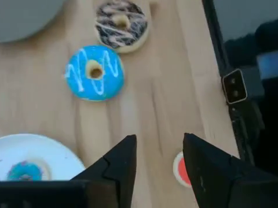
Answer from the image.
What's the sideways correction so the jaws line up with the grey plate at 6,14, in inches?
Left: 8.5 in.
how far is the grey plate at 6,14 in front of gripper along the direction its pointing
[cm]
21.8 cm.
